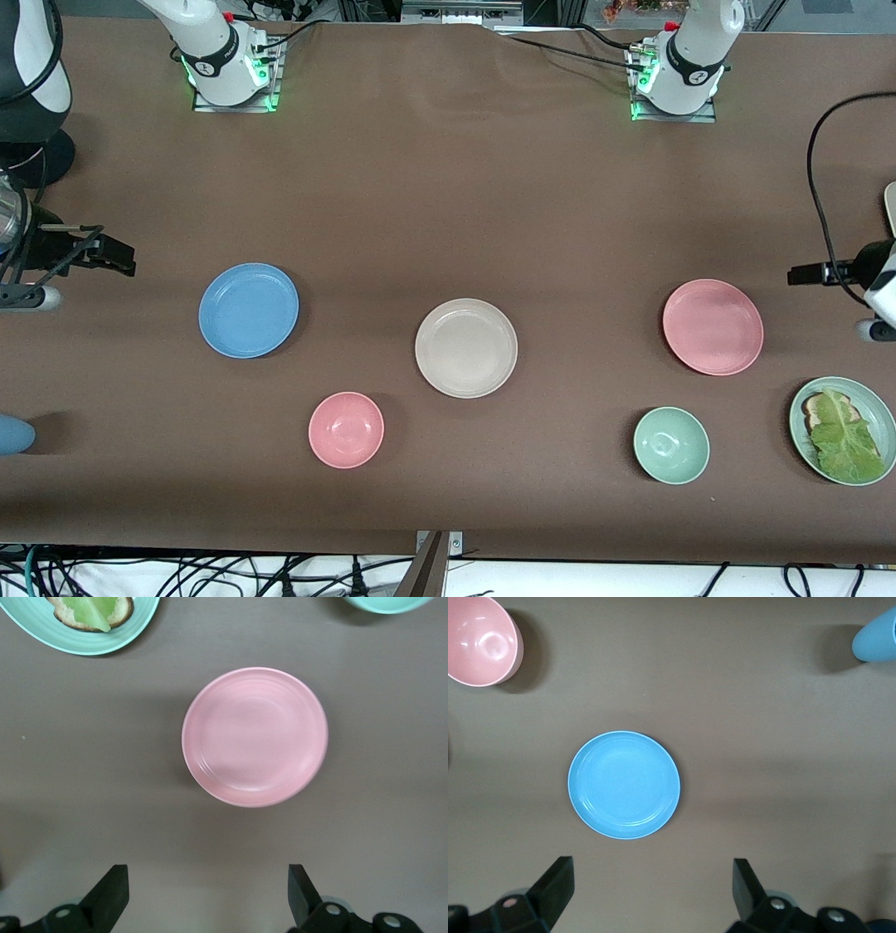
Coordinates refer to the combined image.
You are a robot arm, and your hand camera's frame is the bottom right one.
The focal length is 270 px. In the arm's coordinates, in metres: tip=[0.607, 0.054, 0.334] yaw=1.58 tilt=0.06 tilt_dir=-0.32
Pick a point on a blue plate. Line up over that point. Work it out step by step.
Blue plate: at (623, 784)
Going straight down, the gripper lands at: (669, 769)
Offset right in the picture ≈ -0.083 m
Offset up in the picture ≈ -0.031 m
Picture right, in the arm's axes = (cos(yaw), sin(yaw)) = (cos(1.58), sin(1.58)) = (-0.009, 1.000)
Picture up, in the arm's axes = (-sin(yaw), cos(yaw)) = (-1.000, -0.009)
Move = offset right * picture right + offset up * picture up = -0.083 * (-0.009, 1.000) + (-0.031) * (-1.000, -0.009) = (0.032, -0.083) m
Target = tip + move = (0.607, 0.054) + (0.032, -0.083) = (0.639, -0.029) m
Length of the move = sqrt(0.032^2 + (-0.083)^2) = 0.089 m
Lined up to begin with (within 0.02 m)? 0.089 >= 0.02, so no
